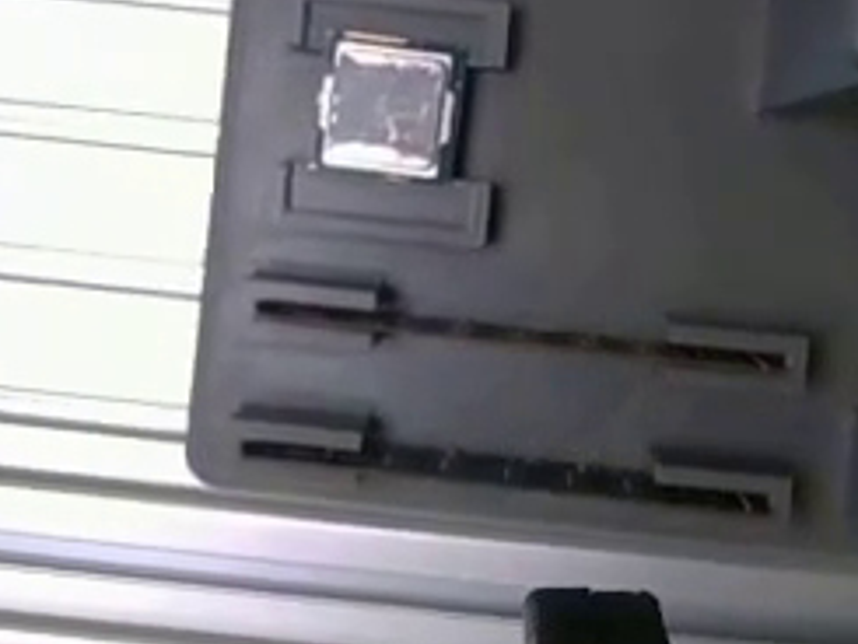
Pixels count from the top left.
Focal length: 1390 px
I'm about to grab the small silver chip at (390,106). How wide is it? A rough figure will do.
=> 0.04 meters
